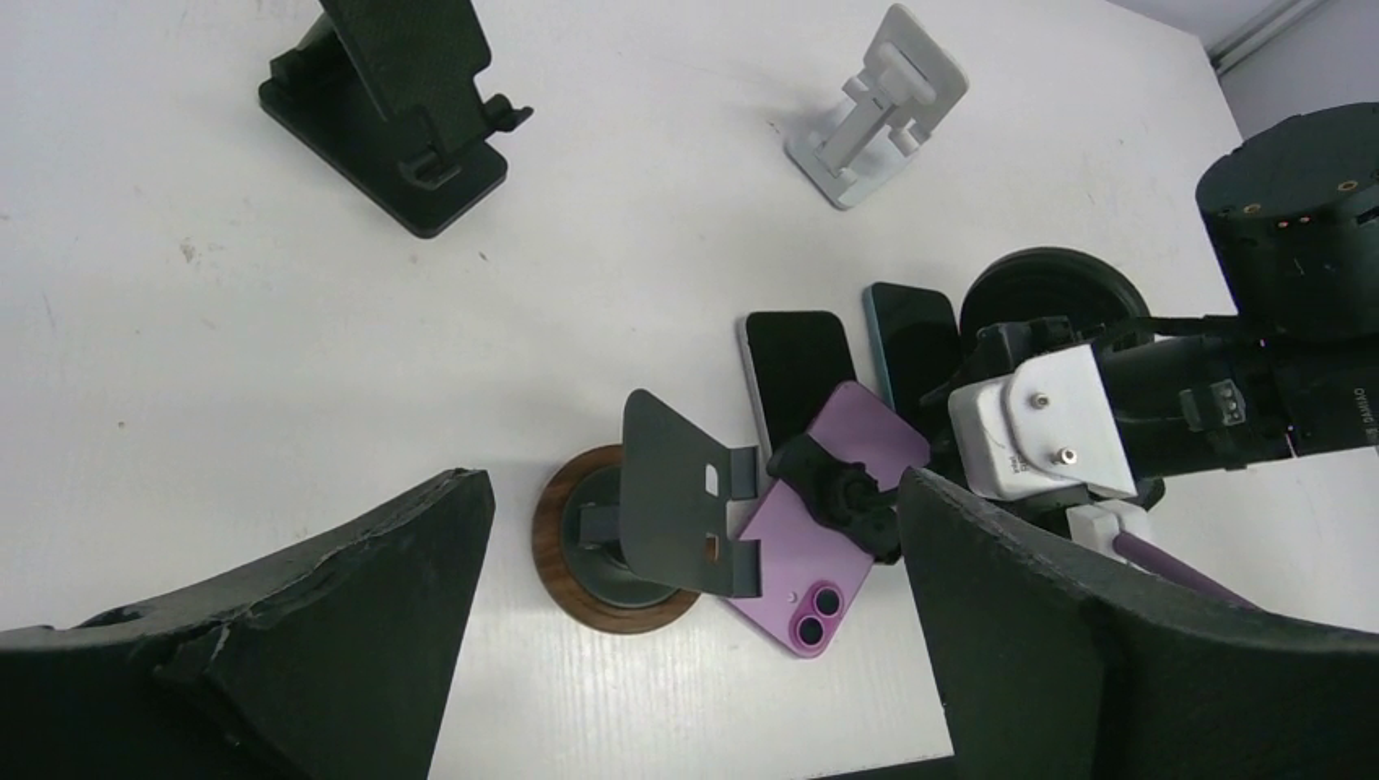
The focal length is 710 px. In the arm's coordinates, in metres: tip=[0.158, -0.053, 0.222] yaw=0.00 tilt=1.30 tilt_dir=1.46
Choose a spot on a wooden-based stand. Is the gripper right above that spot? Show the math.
Wooden-based stand: at (569, 569)
Where the gripper would land: (526, 602)
Offset right in the image ≈ 0.017 m
Offset up in the image ≈ 0.015 m
Image right, in the arm's axes = (cos(yaw), sin(yaw)) = (cos(0.00), sin(0.00)) = (1.000, 0.000)
Image up, in the arm's axes = (-sin(yaw), cos(yaw)) = (0.000, 1.000)
Move = offset right × image right + offset up × image up = 0.017 × (1.000, 0.000) + 0.015 × (0.000, 1.000) = (0.017, 0.015) m
Goal = tip + move = (0.158, -0.053) + (0.017, 0.015) = (0.175, -0.038) m
Length of the move = √(0.017² + 0.015²) = 0.023 m
Lined up (within 0.02 m)? 0.023 ≥ 0.02, so no
